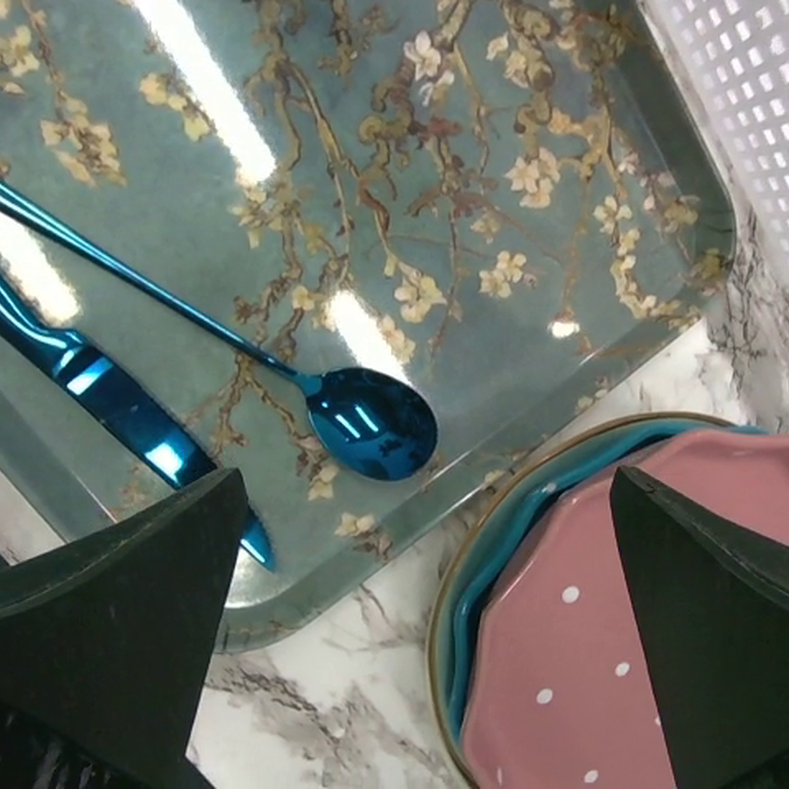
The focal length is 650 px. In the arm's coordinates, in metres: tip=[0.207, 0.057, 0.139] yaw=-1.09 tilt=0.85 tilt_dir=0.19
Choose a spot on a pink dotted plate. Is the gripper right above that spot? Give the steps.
Pink dotted plate: pixel (562, 714)
Where the gripper would land: (355, 433)
Error right in the picture ≈ 0.077 m
Error up in the picture ≈ -0.114 m
Picture right, in the arm's axes = (cos(yaw), sin(yaw)) = (cos(-1.09), sin(-1.09)) = (0.462, -0.887)
Picture up, in the arm's axes = (-sin(yaw), cos(yaw)) = (0.887, 0.462)
Move = error right × picture right + error up × picture up = 0.077 × (0.462, -0.887) + (-0.114) × (0.887, 0.462) = (-0.066, -0.121) m
Target = tip + move = (0.207, 0.057) + (-0.066, -0.121) = (0.141, -0.064) m
Length of the move = √((-0.066)² + (-0.121)²) = 0.138 m
Lined up (within 0.02 m)? 0.138 ≥ 0.02, so no
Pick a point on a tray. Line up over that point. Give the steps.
Tray: pixel (411, 189)
Where the gripper would land: (355, 433)
Error right in the picture ≈ 0.028 m
Error up in the picture ≈ 0.097 m
Picture right, in the arm's axes = (cos(yaw), sin(yaw)) = (cos(-1.09), sin(-1.09)) = (0.462, -0.887)
Picture up, in the arm's axes = (-sin(yaw), cos(yaw)) = (0.887, 0.462)
Move = error right × picture right + error up × picture up = 0.028 × (0.462, -0.887) + 0.097 × (0.887, 0.462) = (0.099, 0.020) m
Target = tip + move = (0.207, 0.057) + (0.099, 0.020) = (0.306, 0.077) m
Length of the move = √(0.099² + 0.020²) = 0.101 m
Lined up before the move (within 0.02 m)? 0.101 ≥ 0.02, so no
